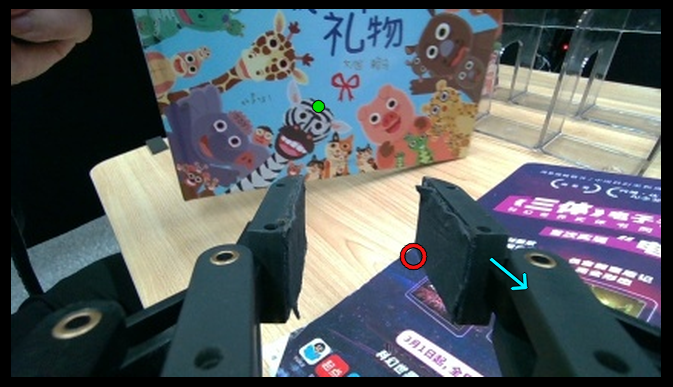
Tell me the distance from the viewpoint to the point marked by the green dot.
269 mm
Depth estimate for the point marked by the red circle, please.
210 mm
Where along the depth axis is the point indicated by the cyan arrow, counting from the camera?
63 mm
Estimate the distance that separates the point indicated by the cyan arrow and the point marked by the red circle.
149 mm
